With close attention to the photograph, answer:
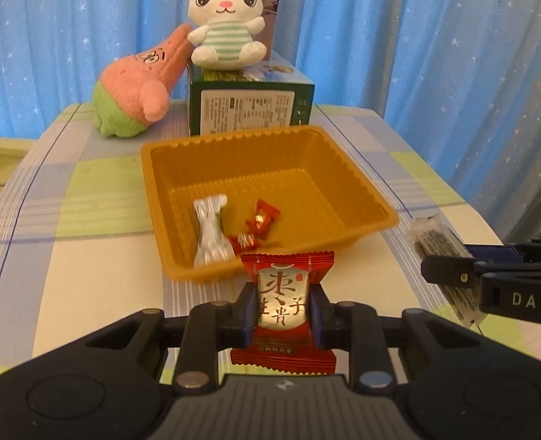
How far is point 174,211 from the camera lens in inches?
15.67

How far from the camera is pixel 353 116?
720 mm

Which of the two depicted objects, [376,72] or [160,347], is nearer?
[160,347]

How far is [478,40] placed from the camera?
61.2cm

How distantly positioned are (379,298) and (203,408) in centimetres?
33.1

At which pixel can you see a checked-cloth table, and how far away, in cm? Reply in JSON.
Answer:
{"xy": [84, 242], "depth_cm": 34.1}

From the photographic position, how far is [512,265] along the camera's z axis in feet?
0.424

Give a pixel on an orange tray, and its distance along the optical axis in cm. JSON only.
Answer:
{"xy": [377, 217], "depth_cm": 37.7}

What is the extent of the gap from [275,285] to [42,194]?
1.411 feet

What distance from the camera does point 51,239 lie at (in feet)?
1.094

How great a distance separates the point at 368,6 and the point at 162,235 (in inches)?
29.02

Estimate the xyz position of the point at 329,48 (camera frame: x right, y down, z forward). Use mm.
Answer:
(158, -473, 761)

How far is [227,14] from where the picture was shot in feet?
1.331

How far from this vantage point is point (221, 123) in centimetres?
48.4

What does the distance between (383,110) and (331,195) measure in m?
0.462

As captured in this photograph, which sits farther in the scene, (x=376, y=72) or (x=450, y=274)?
(x=376, y=72)

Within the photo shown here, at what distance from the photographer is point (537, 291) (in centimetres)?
9.9

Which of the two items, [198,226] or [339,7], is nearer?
[198,226]

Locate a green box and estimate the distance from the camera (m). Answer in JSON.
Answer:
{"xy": [251, 106], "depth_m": 0.479}

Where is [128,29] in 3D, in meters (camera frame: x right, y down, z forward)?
(-0.386, -0.503, 0.658)
